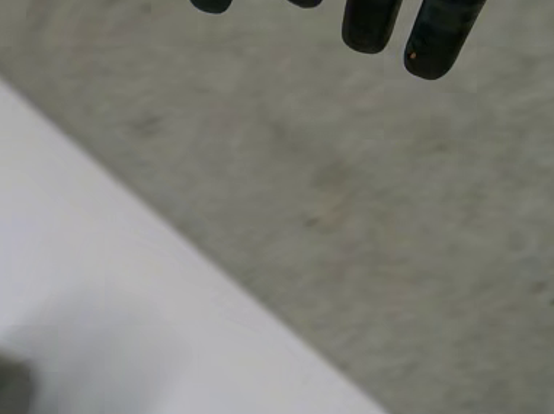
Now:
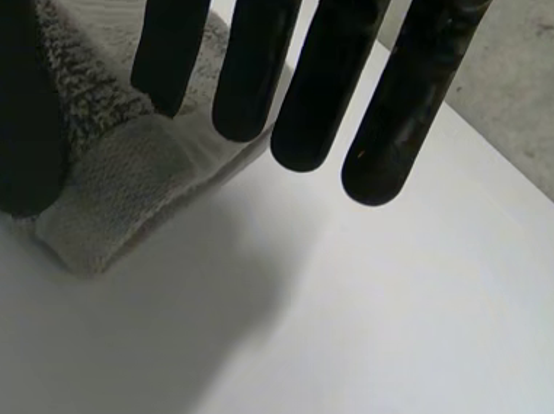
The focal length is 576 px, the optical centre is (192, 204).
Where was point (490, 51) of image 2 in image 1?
[269, 240]
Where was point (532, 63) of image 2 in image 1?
[304, 251]
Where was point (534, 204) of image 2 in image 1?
[314, 386]
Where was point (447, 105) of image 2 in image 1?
[237, 289]
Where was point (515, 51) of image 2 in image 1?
[289, 241]
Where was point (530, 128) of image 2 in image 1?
[309, 306]
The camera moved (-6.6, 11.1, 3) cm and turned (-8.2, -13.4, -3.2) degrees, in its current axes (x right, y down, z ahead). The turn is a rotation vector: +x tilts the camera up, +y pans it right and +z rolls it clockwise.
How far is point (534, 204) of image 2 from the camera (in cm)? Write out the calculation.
Match in image 1: (314, 386)
Lens distortion: small
With the camera's turn undone = (314, 386) rotated by (8.2, 13.4, 3.2) degrees = (449, 319)
Disparity in y = 319 − 204 = 115 px
Pixels from centre = 319 − 204 = 115 px
Depth = (focal length × move down − pixels from centre × move ahead) ÷ disparity = (576 × 11.1 − 115 × 3) ÷ 115 = (6393.6 − 345) ÷ 115 = 6048.6 ÷ 115 = 52.6 cm
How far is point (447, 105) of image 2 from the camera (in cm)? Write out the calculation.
Match in image 1: (237, 289)
Lens distortion: small
With the camera's turn undone = (237, 289) rotated by (8.2, 13.4, 3.2) degrees = (374, 214)
Disparity in y = 214 − 105 = 109 px
Pixels from centre = 214 − 204 = 10 px
Depth = (focal length × move down − pixels from centre × move ahead) ÷ disparity = (576 × 11.1 − 10 × 3) ÷ 109 = (6393.6 − 30) ÷ 109 = 6363.6 ÷ 109 = 58.4 cm
